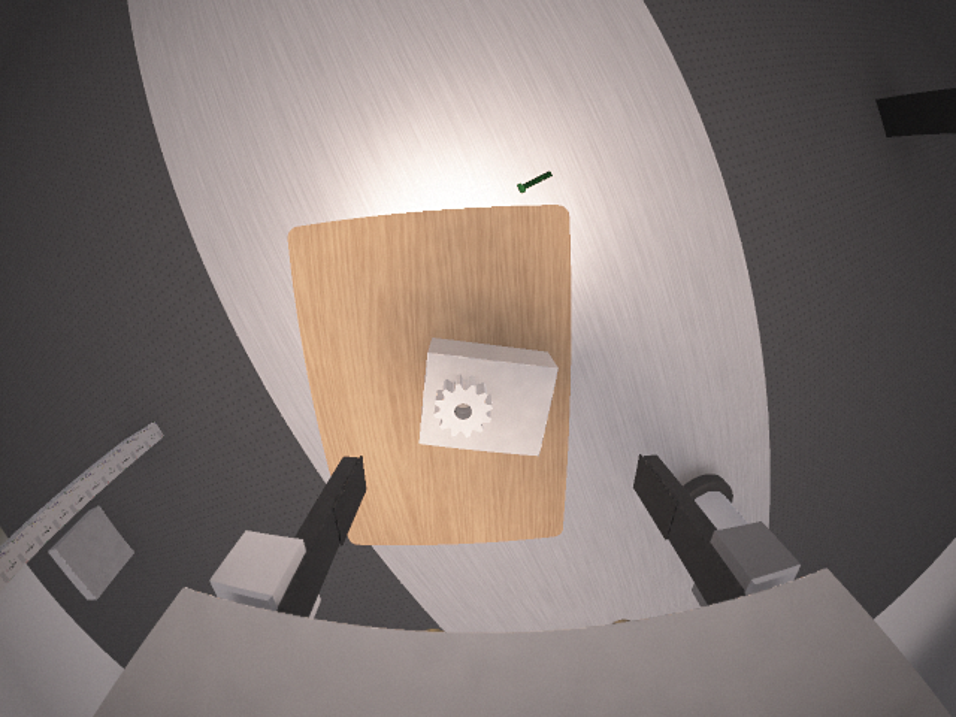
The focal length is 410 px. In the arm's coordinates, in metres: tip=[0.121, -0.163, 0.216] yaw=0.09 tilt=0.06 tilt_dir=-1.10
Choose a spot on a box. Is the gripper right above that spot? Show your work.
Box: at (508, 387)
Where the gripper would land: (480, 323)
Offset right in the picture ~ 0.022 m
Offset up in the picture ~ -0.043 m
Picture right, in the arm's axes = (cos(yaw), sin(yaw)) = (cos(0.09), sin(0.09)) = (0.996, 0.090)
Picture up, in the arm's axes = (-sin(yaw), cos(yaw)) = (-0.090, 0.996)
Move = offset right * picture right + offset up * picture up = 0.022 * (0.996, 0.090) + (-0.043) * (-0.090, 0.996) = (0.026, -0.041) m
Goal = tip + move = (0.121, -0.163) + (0.026, -0.041) = (0.147, -0.204) m
Length of the move = sqrt(0.026**2 + (-0.041)**2) = 0.049 m
Lined up (within 0.02 m)? 0.049 >= 0.02, so no
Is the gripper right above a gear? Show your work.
Gear: at (463, 414)
Where the gripper would land: (480, 323)
Offset right in the picture ~ -0.015 m
Offset up in the picture ~ -0.062 m
Picture right, in the arm's axes = (cos(yaw), sin(yaw)) = (cos(0.09), sin(0.09)) = (0.996, 0.090)
Picture up, in the arm's axes = (-sin(yaw), cos(yaw)) = (-0.090, 0.996)
Move = offset right * picture right + offset up * picture up = -0.015 * (0.996, 0.090) + (-0.062) * (-0.090, 0.996) = (-0.009, -0.063) m
Goal = tip + move = (0.121, -0.163) + (-0.009, -0.063) = (0.112, -0.226) m
Length of the move = sqrt((-0.009)**2 + (-0.063)**2) = 0.064 m
Lined up (within 0.02 m)? 0.064 >= 0.02, so no
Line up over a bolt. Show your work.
Bolt: at (534, 181)
Where the gripper would land: (480, 323)
Offset right in the picture ~ 0.044 m
Offset up in the picture ~ 0.128 m
Picture right, in the arm's axes = (cos(yaw), sin(yaw)) = (cos(0.09), sin(0.09)) = (0.996, 0.090)
Picture up, in the arm's axes = (-sin(yaw), cos(yaw)) = (-0.090, 0.996)
Move = offset right * picture right + offset up * picture up = 0.044 * (0.996, 0.090) + 0.128 * (-0.090, 0.996) = (0.032, 0.131) m
Goal = tip + move = (0.121, -0.163) + (0.032, 0.131) = (0.153, -0.032) m
Length of the move = sqrt(0.032**2 + 0.131**2) = 0.135 m
Lined up before the move (within 0.02 m)? 0.135 >= 0.02, so no
